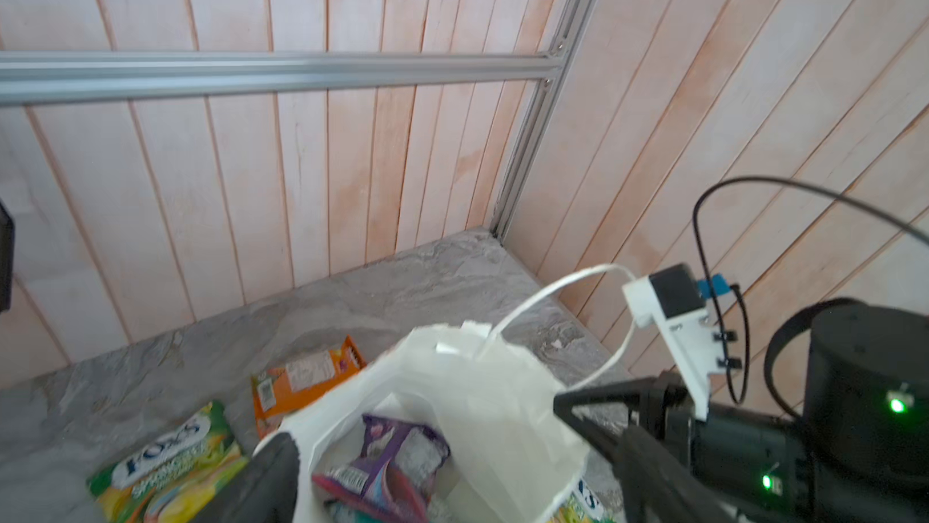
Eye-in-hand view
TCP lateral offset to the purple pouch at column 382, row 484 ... 0.078 metres to the left
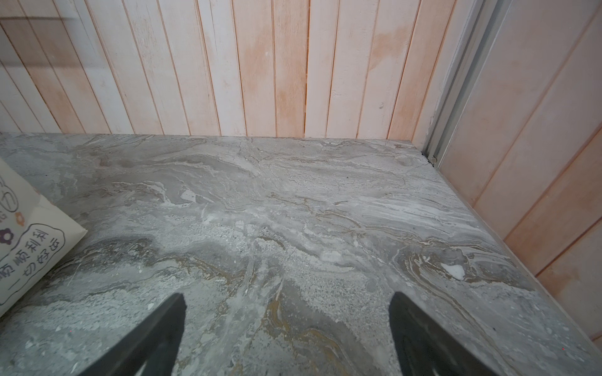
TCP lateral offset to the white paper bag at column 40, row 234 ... 0.257 metres to the left
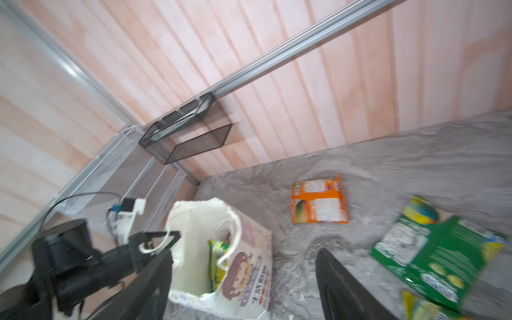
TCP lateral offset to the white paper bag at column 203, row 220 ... 0.113 metres to the left
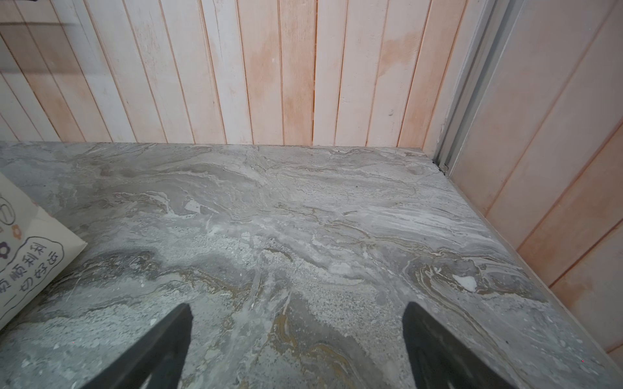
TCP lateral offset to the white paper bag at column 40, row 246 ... 0.259 metres to the left
